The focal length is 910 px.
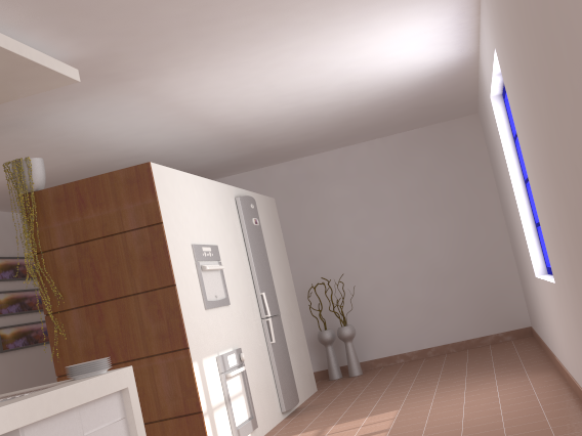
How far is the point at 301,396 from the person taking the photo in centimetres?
844

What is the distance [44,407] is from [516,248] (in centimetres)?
590

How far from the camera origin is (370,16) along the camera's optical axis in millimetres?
5432

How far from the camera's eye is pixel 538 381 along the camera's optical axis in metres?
6.49

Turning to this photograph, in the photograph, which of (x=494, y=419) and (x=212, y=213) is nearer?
(x=494, y=419)

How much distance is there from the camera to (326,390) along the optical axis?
903 centimetres

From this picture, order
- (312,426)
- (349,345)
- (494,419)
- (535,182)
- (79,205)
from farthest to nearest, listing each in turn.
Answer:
(349,345) → (312,426) → (79,205) → (494,419) → (535,182)

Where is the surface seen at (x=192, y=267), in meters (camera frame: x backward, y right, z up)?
(-6.12, -0.66, -0.33)

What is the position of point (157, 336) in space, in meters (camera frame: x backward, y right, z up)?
(-5.71, -0.84, -0.74)

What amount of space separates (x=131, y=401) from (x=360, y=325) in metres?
5.70

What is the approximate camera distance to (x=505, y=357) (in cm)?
836

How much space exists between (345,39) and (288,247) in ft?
15.8

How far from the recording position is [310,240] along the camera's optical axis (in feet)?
33.9

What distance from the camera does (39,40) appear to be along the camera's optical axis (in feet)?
15.0

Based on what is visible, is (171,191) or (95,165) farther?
(95,165)

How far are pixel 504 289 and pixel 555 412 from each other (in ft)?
15.8

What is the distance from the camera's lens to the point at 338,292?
404 inches

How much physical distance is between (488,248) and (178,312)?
5.13 m

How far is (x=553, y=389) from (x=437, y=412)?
780 millimetres

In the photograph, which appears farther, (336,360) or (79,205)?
(336,360)

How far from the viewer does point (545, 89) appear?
3.44 metres

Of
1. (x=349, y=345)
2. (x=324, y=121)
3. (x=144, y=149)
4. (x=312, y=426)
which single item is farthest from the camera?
(x=349, y=345)

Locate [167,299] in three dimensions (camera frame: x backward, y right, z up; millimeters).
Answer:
(-5707, -772, -509)
